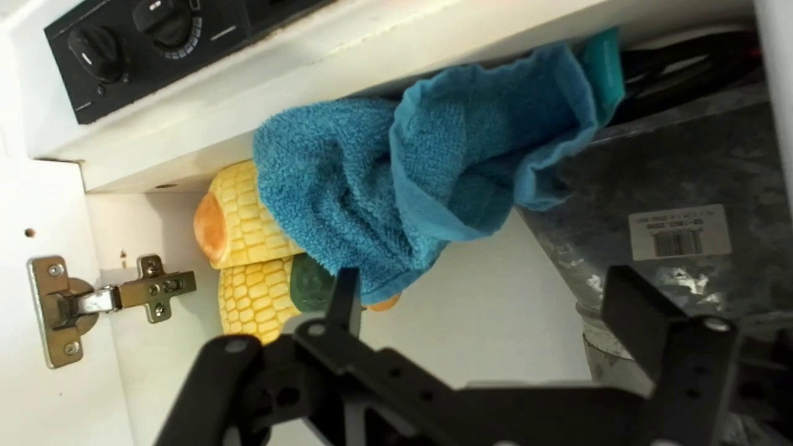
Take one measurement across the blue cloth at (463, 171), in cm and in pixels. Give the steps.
Actual size ≈ 14.9 cm
Endpoints: (277, 220), (589, 139)
Size in pixels = sqrt((589 - 277)^2 + (220 - 139)^2) = 322 px
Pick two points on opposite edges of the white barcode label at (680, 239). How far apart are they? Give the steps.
Actual size ≈ 3.0 cm
Endpoints: (677, 209), (682, 257)
Size in pixels = sqrt((682 - 677)^2 + (257 - 209)^2) = 48 px
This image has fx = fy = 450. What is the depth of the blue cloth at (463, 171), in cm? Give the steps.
Depth = focal length * actual size / size in pixels = 450 * 14.9 / 322 = 20.8 cm
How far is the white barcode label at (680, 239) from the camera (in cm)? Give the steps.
Depth = focal length * actual size / size in pixels = 450 * 3.0 / 48 = 28.1 cm
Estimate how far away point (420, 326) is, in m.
0.519
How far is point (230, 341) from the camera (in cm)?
10.6
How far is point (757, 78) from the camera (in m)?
0.266
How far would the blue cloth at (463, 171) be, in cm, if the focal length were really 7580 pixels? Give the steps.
Depth = focal length * actual size / size in pixels = 7580 * 14.9 / 322 = 350.8 cm
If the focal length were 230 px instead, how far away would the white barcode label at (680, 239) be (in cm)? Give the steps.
Depth = focal length * actual size / size in pixels = 230 * 3.0 / 48 = 14.4 cm
